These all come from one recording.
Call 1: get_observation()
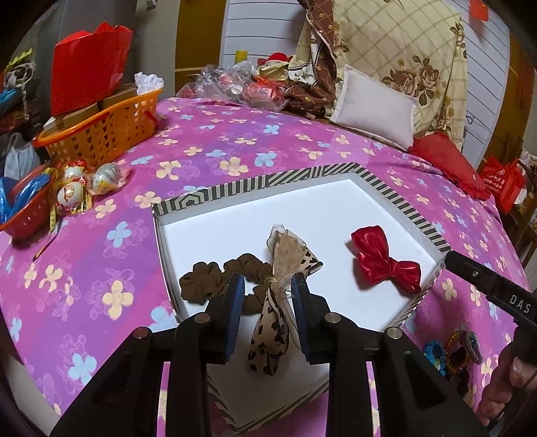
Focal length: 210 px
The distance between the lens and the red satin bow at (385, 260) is 20.2 cm.
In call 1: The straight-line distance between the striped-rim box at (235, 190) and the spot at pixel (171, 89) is 137.1 cm.
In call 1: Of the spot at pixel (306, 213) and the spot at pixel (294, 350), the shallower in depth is the spot at pixel (294, 350).
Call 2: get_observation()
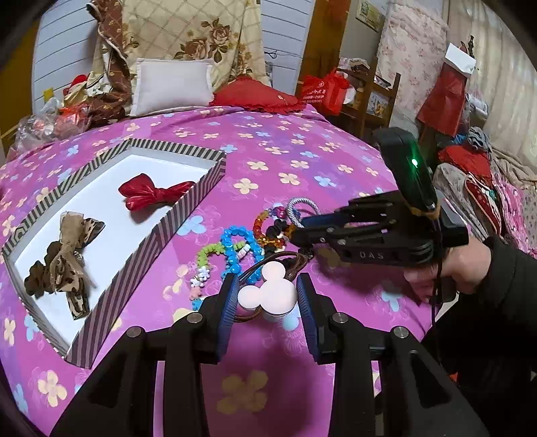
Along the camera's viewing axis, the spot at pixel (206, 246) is 20.3 cm out.
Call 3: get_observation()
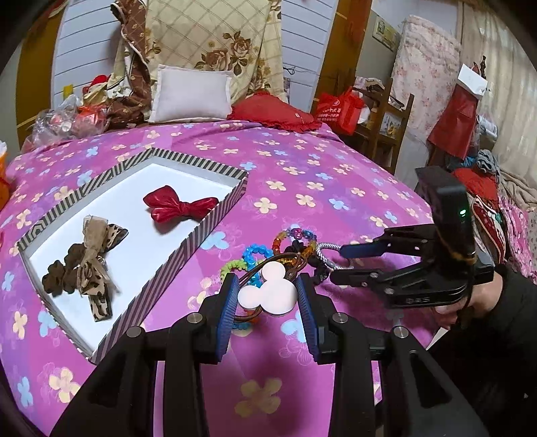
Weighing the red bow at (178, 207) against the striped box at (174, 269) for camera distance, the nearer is the striped box.
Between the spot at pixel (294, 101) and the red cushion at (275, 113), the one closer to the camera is the red cushion at (275, 113).
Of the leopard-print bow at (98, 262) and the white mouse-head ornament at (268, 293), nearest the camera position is the white mouse-head ornament.
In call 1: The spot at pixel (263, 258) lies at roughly 21.6 cm from the camera.
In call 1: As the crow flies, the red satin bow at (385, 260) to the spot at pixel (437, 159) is 72.1 cm.
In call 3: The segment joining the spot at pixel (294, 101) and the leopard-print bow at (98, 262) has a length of 148.8 cm.
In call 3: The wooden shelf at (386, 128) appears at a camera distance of 114.7 cm.
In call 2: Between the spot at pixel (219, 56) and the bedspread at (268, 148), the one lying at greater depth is the spot at pixel (219, 56).
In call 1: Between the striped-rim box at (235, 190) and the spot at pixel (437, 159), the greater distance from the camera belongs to the spot at pixel (437, 159).
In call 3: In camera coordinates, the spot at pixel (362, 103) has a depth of 111.8 cm.
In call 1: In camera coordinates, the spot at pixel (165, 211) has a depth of 21.8 cm.
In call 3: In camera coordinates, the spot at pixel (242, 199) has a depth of 33.8 cm.
